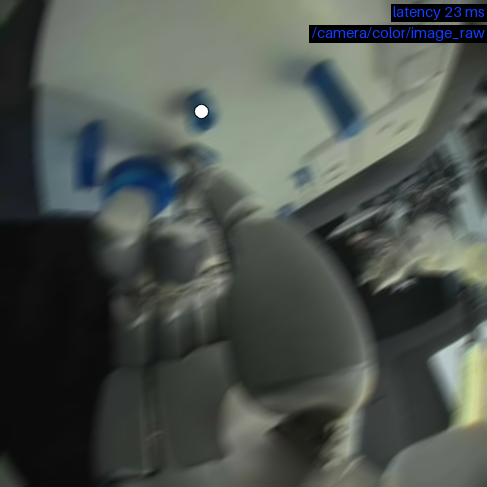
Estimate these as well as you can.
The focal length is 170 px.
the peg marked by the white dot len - 18 mm
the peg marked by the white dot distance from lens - 64 mm
